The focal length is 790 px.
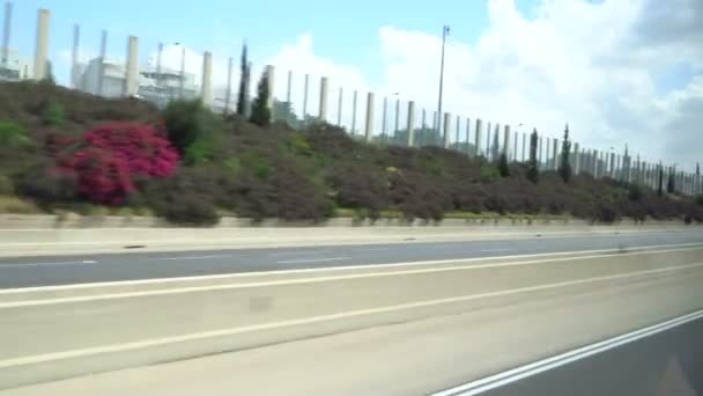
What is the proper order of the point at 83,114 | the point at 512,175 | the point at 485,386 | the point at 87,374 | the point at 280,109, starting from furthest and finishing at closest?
the point at 512,175 → the point at 280,109 → the point at 83,114 → the point at 485,386 → the point at 87,374

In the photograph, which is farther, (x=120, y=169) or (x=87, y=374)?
(x=120, y=169)

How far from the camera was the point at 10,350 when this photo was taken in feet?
19.6

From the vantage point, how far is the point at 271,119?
5462cm

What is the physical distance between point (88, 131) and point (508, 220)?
3135 centimetres

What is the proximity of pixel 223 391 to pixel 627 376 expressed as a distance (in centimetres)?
555

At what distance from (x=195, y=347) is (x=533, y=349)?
18.9 feet

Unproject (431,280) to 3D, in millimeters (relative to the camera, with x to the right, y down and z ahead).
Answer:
(1211, 1246, 11961)

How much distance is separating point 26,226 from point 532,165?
199 feet

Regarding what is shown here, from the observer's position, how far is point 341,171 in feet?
150

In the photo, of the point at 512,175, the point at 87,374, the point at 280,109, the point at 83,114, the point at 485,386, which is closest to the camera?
the point at 87,374

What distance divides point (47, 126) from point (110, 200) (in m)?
6.81

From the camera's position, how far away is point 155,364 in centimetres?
716

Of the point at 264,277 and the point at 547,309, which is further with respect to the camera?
the point at 547,309

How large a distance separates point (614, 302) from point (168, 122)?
25.9 m

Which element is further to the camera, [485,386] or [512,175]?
[512,175]

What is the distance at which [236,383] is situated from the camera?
7.40m

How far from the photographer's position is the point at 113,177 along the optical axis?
3005 centimetres

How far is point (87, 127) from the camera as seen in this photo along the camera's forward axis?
35.2 metres

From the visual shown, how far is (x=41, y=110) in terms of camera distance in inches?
1427

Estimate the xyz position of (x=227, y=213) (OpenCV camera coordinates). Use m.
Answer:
(-5.31, 0.67, 33.91)

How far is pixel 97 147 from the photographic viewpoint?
31438 mm

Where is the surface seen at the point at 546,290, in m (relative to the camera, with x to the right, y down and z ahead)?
(3.73, 1.76, 15.20)
